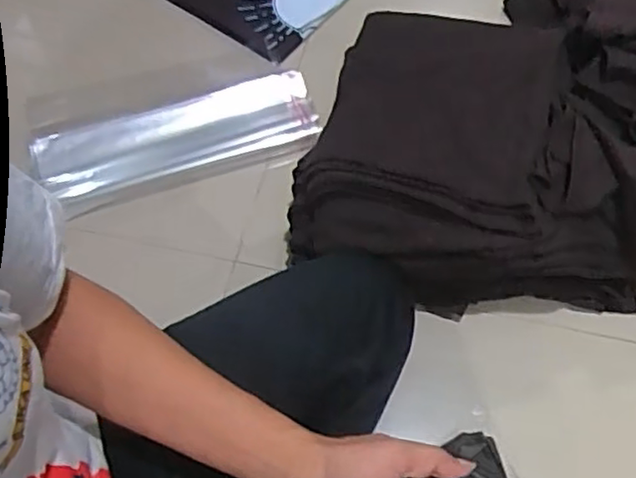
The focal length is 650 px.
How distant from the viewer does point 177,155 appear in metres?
0.886

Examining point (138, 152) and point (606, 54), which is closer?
point (606, 54)

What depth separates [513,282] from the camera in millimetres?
746

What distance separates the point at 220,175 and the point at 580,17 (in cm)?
51.5

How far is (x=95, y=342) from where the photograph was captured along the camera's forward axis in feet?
1.675

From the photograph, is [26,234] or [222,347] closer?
[26,234]

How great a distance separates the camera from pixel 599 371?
77.0 cm

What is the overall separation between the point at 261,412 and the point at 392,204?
0.964ft

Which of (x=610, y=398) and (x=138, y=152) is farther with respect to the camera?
(x=138, y=152)

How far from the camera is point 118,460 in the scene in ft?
1.863

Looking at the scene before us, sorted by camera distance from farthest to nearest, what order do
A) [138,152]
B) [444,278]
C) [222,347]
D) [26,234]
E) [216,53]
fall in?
1. [216,53]
2. [138,152]
3. [444,278]
4. [222,347]
5. [26,234]

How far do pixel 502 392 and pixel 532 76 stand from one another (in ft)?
1.238

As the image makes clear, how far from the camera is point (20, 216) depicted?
0.428 metres

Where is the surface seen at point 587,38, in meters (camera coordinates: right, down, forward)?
(0.327, -0.244, 0.793)

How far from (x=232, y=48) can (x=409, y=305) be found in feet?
1.708

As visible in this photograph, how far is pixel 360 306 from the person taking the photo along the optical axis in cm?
67.0

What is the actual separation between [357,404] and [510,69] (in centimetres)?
44.6

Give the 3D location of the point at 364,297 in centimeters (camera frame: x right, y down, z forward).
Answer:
(4.8, 6.0, 67.4)

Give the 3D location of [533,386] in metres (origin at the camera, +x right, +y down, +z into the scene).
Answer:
(0.255, 0.174, 0.771)

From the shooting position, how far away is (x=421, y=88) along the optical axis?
0.802 meters

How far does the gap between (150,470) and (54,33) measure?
688 millimetres

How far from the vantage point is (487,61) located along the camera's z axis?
816 mm

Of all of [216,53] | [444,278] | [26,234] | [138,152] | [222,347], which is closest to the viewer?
[26,234]
